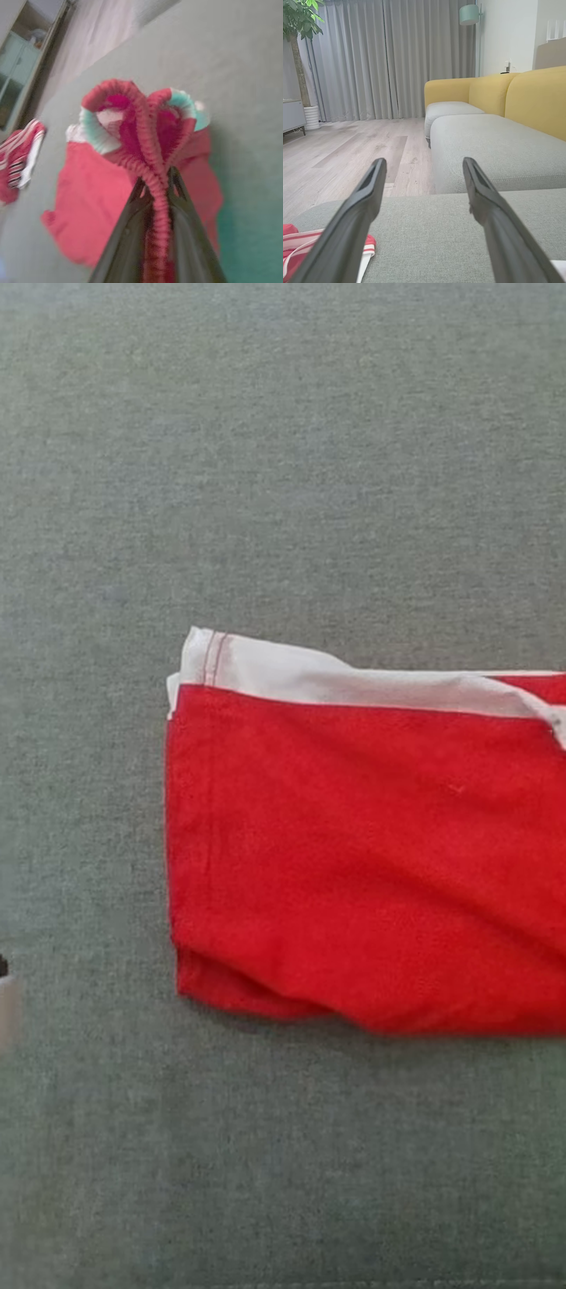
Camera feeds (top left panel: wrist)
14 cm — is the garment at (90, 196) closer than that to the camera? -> No.
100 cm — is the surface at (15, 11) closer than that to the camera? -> No.
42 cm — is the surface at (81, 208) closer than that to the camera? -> Yes.
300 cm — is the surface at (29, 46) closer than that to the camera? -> Yes.
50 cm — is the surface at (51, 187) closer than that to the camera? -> Yes.
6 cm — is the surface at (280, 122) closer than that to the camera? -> No.
